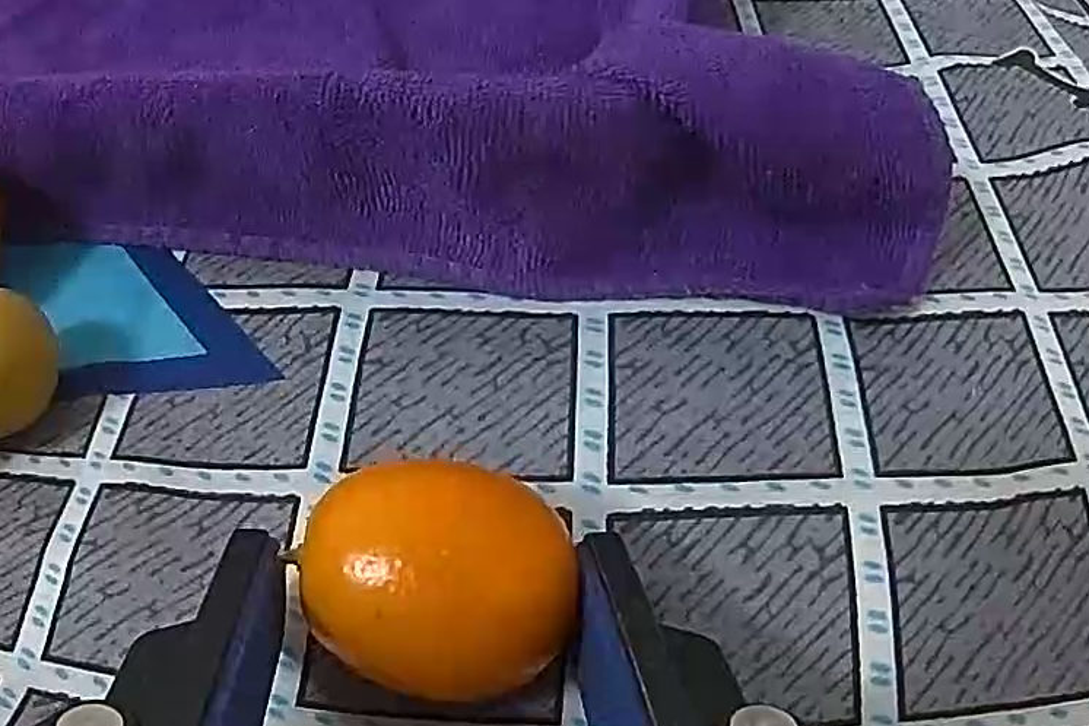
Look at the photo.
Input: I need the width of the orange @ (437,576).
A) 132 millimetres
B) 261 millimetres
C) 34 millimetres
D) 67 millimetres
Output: C
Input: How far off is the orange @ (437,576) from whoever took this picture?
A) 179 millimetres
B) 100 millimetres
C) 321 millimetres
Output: B
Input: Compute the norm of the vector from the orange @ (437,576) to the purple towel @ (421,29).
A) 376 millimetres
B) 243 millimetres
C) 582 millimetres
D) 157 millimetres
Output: D
